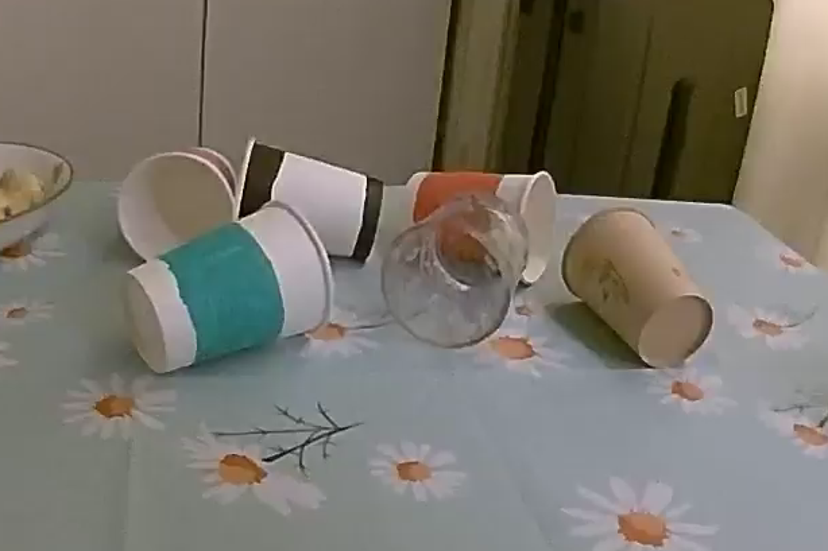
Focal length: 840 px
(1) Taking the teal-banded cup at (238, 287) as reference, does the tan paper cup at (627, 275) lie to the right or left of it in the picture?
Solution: right
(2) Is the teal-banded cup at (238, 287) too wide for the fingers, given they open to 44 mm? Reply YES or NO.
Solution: YES
